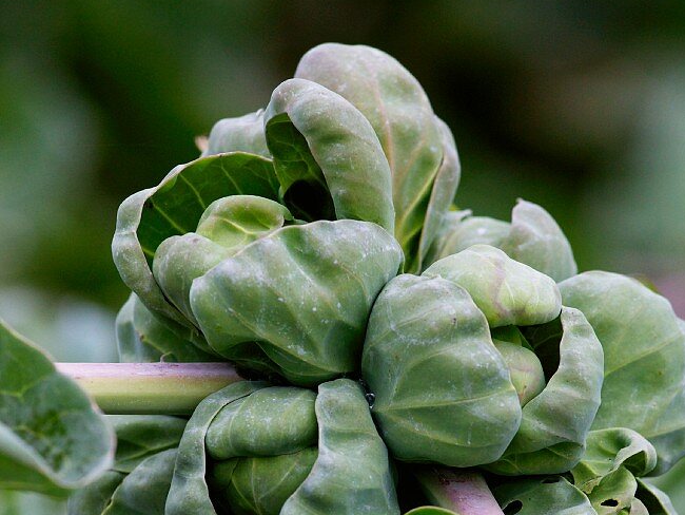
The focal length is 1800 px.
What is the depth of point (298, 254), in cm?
28.8
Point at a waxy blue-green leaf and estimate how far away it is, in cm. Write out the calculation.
Position in the image: (395, 135)
Edge pixels: (335, 42), (439, 223)
Size in the image = sqrt((439 - 335)^2 + (223 - 42)^2) = 209 px
Real size: about 3.7 cm
Distance from the camera = focal length * real size / size in the image = 1800 * 3.7 / 209 = 31.9 cm
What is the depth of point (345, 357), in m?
0.297
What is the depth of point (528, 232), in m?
0.321
